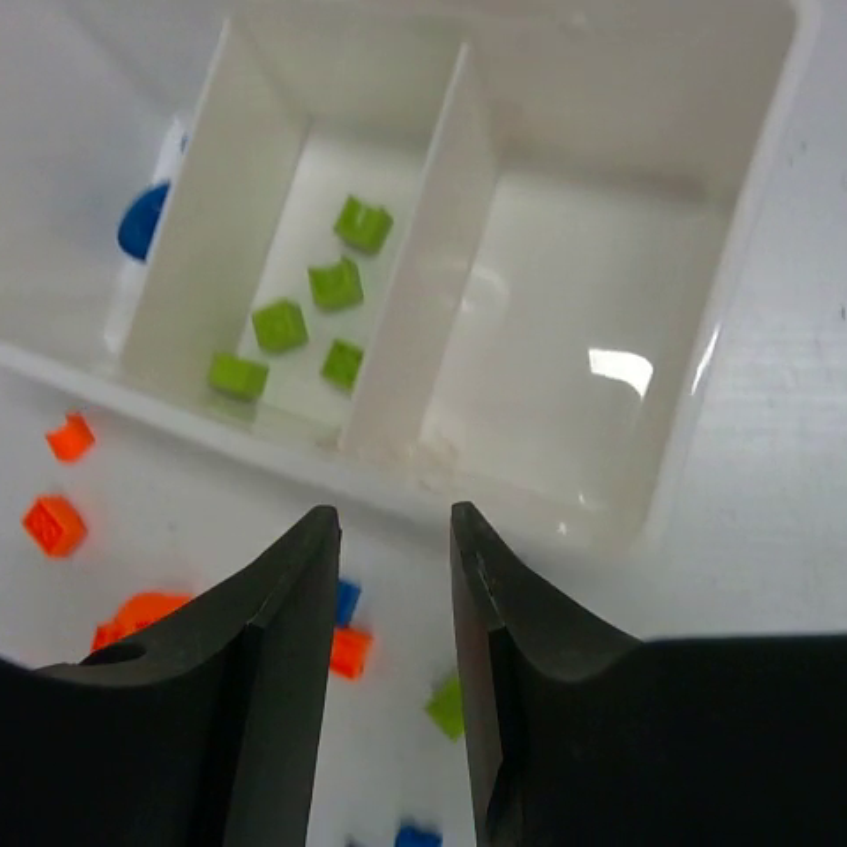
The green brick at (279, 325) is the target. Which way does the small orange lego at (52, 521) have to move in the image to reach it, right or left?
right
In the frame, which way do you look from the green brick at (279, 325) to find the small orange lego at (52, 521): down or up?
down
